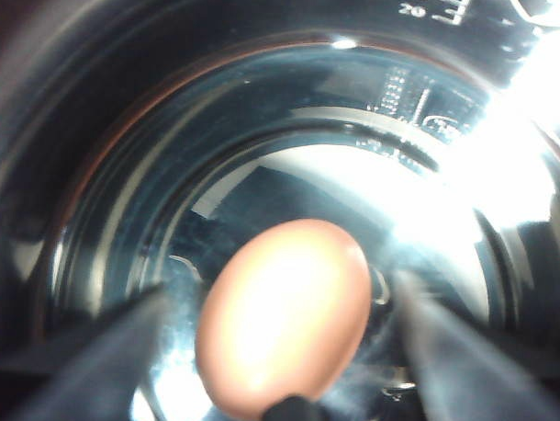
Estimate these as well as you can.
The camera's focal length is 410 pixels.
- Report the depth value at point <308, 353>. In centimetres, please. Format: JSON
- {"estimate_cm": 8.9}
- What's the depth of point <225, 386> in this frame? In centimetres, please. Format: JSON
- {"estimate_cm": 8.8}
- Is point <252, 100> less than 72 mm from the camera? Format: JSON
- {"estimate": false}
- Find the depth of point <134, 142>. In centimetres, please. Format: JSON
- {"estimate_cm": 14.0}
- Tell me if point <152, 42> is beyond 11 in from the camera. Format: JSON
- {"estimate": false}
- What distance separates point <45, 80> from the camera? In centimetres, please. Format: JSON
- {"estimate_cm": 11.5}
